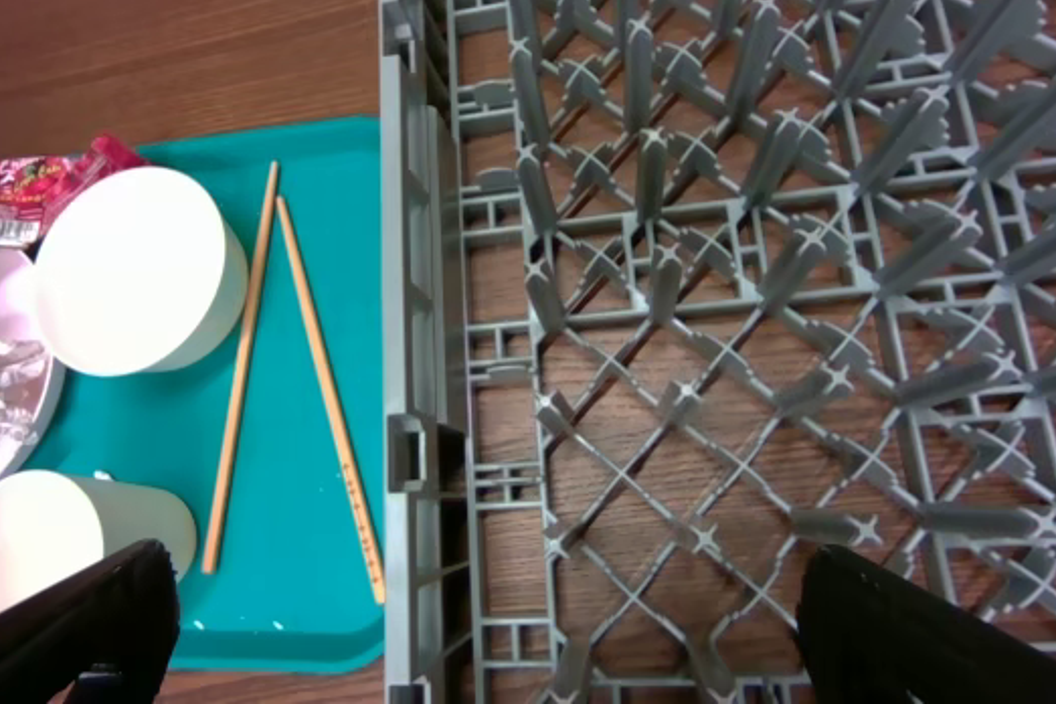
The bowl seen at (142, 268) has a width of 117 millimetres.
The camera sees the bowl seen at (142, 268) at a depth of 381 millimetres.
